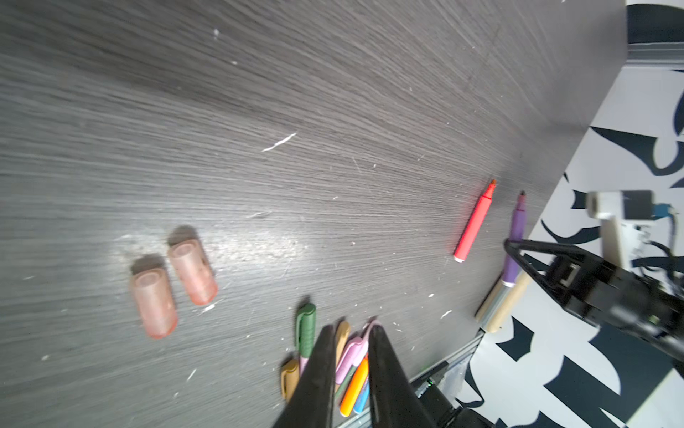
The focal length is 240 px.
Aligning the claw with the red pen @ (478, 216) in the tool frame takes 185 millimetres to the right and 79 millimetres down.
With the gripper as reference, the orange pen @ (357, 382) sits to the right.
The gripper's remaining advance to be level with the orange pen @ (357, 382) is 127 millimetres.
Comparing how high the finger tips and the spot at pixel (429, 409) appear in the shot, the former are higher.
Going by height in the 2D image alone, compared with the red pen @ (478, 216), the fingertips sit lower.
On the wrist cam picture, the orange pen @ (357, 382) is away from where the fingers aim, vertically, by 260 millimetres down.
